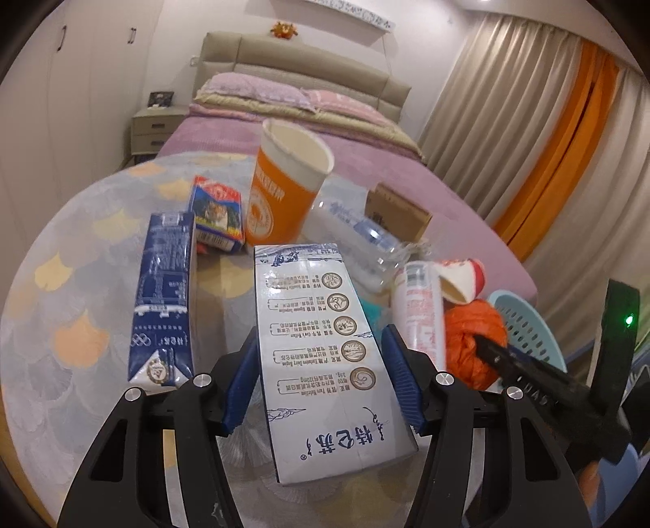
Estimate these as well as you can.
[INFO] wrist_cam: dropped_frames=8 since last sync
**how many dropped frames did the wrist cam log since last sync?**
The wrist cam logged 8 dropped frames since last sync.

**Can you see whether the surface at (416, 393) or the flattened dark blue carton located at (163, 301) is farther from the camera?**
the flattened dark blue carton located at (163, 301)

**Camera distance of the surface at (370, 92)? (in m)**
1.826 m

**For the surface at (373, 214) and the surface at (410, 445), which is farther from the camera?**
the surface at (373, 214)

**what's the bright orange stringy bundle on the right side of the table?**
a ball of yarn

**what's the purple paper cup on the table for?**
The paper cup is orange and white, not purple; it looks like a drinks cup.

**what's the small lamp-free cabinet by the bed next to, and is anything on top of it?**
The nightstand is beside the bed, with a small dark object on top of it.

